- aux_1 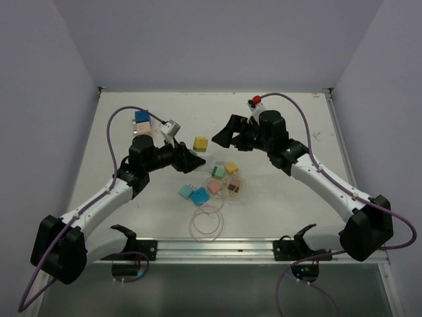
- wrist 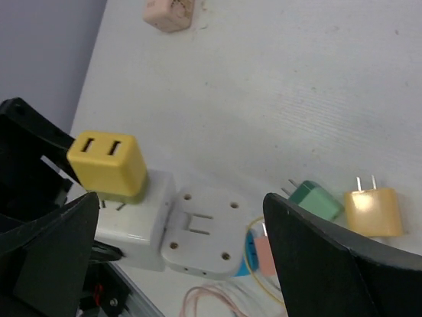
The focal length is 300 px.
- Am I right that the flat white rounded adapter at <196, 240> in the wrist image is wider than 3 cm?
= yes
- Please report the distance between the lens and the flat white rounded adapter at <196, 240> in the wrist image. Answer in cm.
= 20.5
